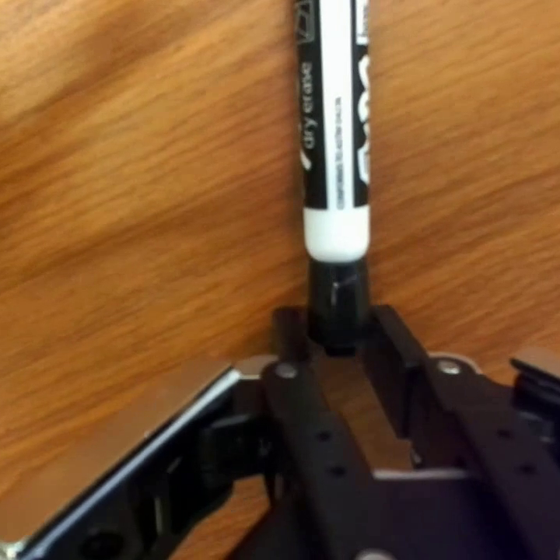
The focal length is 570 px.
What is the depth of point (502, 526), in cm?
8.5
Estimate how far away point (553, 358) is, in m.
0.127
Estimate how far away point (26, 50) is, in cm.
16.0
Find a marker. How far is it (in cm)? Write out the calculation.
Location: (341, 131)
Edges: (302, 175), (369, 174)
Apparent size = √((369 − 302)² + (175 − 174)²) = 67 px
True size ≈ 1.7 cm
Distance = focal length × true size ÷ apparent size = 570 × 1.7 ÷ 67 = 14.5 cm
